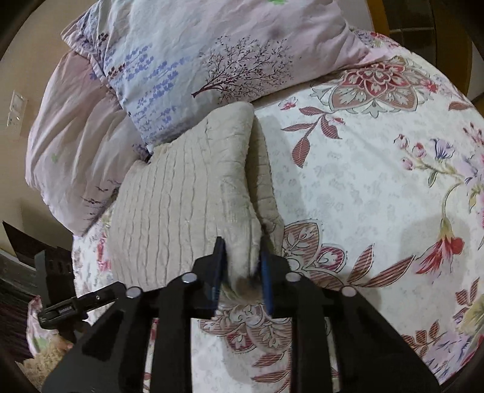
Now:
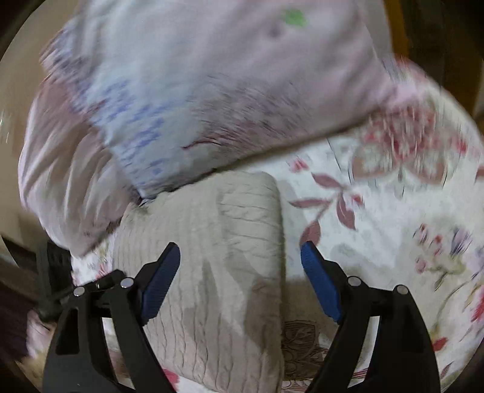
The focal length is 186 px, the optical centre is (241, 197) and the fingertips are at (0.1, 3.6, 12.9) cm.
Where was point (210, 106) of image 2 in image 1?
[215, 59]
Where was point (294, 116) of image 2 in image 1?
[280, 65]
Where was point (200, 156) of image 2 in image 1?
[206, 102]
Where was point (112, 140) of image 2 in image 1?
[128, 97]
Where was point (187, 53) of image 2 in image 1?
[198, 24]
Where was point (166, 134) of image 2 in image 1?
[178, 85]
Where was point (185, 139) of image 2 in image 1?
[194, 87]
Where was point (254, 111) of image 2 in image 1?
[250, 61]
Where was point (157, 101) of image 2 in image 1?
[172, 59]
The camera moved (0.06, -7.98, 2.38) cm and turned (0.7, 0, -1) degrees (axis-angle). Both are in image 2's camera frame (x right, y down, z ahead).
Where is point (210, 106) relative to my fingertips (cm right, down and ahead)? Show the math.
Same point in image 1: (215, 59)
Lens distortion: too large to triangulate
Depth by eye ≈ 15.4 cm
Right of the camera ≈ -2.9 cm
Down from the camera ≈ -8.3 cm
From the fingertips = (right, down, depth) - fingertips = (-2.9, -8.3, 15.4) - (0.1, 3.6, 12.9) = (-3.0, -11.9, 2.5) cm
If I closed now, would that point be between the fingertips? no
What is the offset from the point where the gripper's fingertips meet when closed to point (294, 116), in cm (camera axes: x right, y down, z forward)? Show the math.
Same point in image 1: (280, 65)
Lens distortion: too large to triangulate
Depth by eye ≈ 15.5 cm
Right of the camera ≈ 4.8 cm
Down from the camera ≈ -7.4 cm
From the fingertips = (right, down, depth) - fingertips = (4.8, -7.4, 15.5) - (0.1, 3.6, 12.9) = (4.7, -11.0, 2.6) cm
If I closed now, would that point be between the fingertips? no
